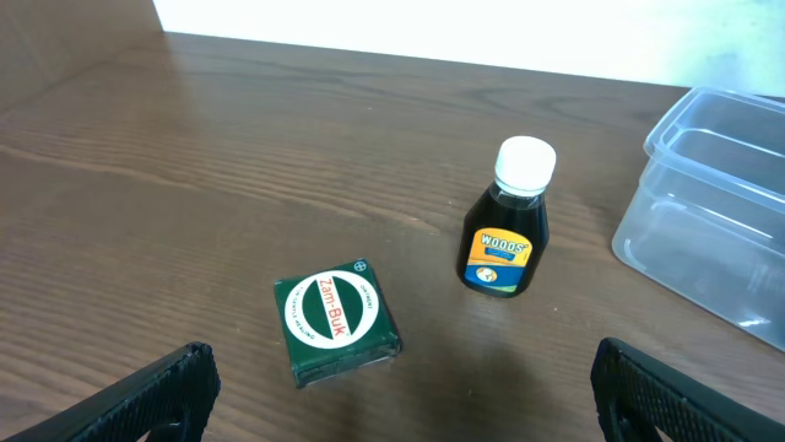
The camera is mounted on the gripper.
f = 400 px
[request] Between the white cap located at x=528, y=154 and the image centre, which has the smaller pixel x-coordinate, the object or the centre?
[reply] The centre
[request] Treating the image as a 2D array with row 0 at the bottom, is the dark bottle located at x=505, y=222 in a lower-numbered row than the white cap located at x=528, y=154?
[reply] Yes
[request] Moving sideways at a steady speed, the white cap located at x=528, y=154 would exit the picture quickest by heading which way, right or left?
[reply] Right
